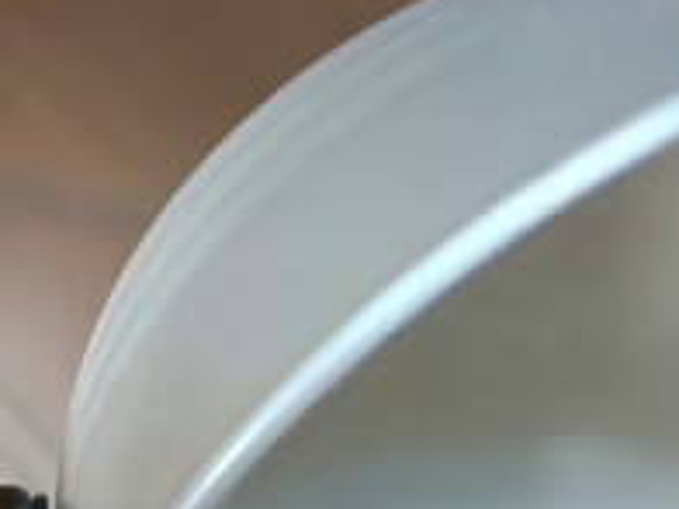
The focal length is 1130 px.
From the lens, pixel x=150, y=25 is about 11.8 inches away.
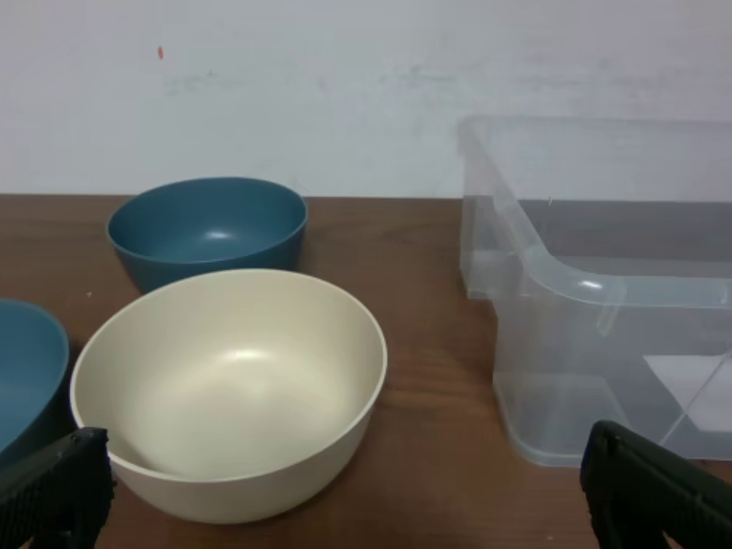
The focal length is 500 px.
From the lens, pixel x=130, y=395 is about 11.1 inches away.
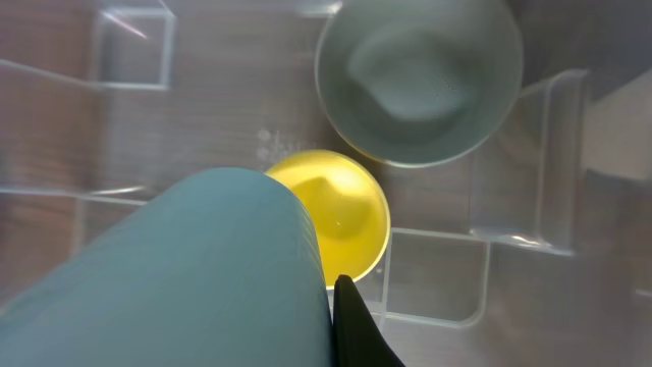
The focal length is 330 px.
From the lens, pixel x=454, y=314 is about 10.0 inches away.
